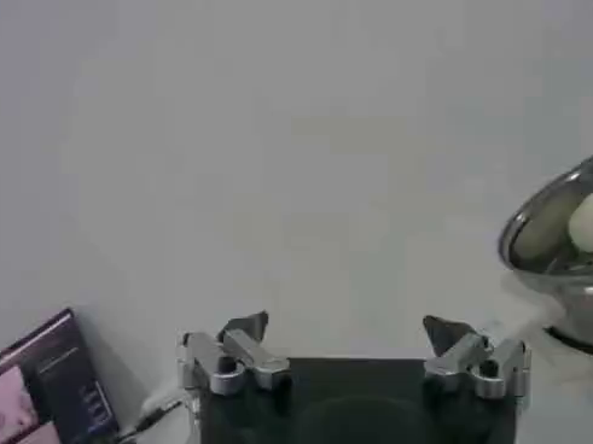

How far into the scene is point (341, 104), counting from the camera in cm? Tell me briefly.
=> Maybe 44.7 centimeters.
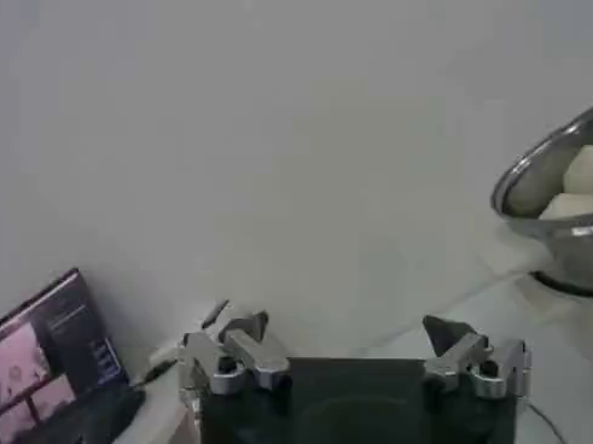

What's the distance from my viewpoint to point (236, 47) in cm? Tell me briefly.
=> 43.7 centimeters or so.
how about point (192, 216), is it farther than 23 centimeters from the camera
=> yes
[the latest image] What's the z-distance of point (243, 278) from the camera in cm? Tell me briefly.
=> Depth: 44.0 centimeters.
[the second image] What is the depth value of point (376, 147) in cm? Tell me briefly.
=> 43.4 centimeters, roughly.
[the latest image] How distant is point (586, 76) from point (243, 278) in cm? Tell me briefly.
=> About 45.0 centimeters apart.
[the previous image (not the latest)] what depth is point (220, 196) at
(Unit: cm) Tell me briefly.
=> It's 47.1 centimeters away.
